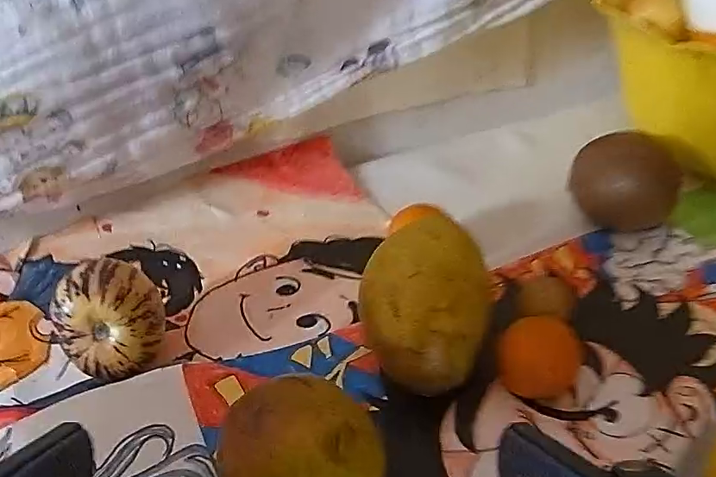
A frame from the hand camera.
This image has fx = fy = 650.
Question: If the robot clears objects from left to right in the image, which does it pick first, the yellow fruit at pixel (299, 452) or the yellow-brown oval fruit at pixel (424, 288)?
Answer: The yellow fruit.

Question: If you nudge a selection box from the yellow-brown oval fruit at pixel (424, 288) to the striped melon-like fruit at pixel (108, 307) on this image using arrow keys, do you press left or right?
Answer: Left.

Question: If the striped melon-like fruit at pixel (108, 307) is nudged a bit to the left in the camera view, does the horizontal gap between it and the yellow fruit at pixel (299, 452) shrink?
Answer: No.

Question: If this photo were turned upside down, which would then appear lower in it: the yellow fruit at pixel (299, 452) or the yellow-brown oval fruit at pixel (424, 288)?
Answer: The yellow-brown oval fruit.

Question: Suppose the image is a map with north at the bottom. Is the yellow-brown oval fruit at pixel (424, 288) north of the yellow fruit at pixel (299, 452)?
Answer: No.

